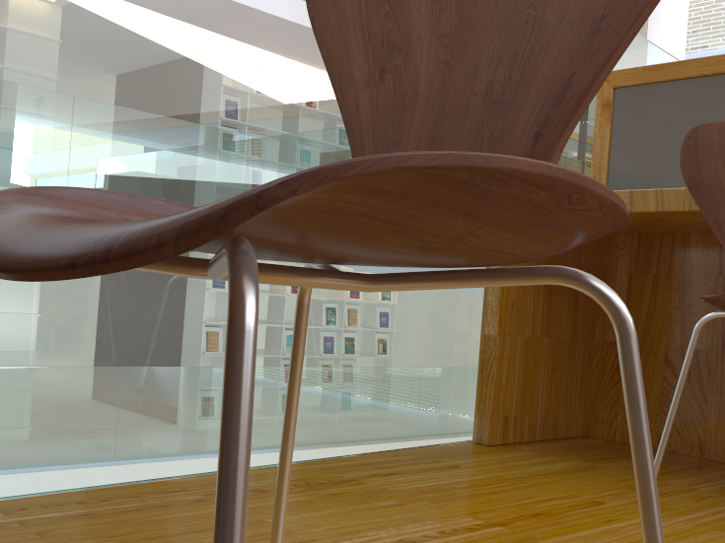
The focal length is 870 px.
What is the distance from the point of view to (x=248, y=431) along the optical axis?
321 millimetres

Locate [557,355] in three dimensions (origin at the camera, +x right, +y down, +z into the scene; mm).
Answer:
(506, 219, 2300)

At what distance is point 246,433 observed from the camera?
320 mm

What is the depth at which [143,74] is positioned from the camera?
1.39m

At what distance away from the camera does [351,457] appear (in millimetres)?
1807

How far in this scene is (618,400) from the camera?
2.37 m

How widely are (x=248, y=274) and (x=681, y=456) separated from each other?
2.10 metres

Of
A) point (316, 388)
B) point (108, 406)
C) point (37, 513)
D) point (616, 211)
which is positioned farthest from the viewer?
point (316, 388)

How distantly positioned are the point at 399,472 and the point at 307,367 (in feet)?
0.89

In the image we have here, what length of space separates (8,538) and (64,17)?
74 cm

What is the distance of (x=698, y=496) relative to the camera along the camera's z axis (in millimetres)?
1721

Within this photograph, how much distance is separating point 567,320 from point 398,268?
2.09 feet

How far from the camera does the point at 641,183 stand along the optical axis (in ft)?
7.95

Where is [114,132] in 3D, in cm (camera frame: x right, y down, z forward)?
(-39, -22, 135)

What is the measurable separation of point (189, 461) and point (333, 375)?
38 cm

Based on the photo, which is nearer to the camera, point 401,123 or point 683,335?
point 401,123

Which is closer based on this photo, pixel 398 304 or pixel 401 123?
pixel 401 123

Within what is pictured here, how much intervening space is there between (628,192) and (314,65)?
25.5ft

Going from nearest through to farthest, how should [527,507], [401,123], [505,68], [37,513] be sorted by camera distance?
[505,68] → [401,123] → [37,513] → [527,507]

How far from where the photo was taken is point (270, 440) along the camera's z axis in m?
1.64

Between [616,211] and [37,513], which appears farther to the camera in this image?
[37,513]

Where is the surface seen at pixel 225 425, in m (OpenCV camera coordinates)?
(-0.05, 0.06, 0.32)

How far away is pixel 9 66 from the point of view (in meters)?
1.22
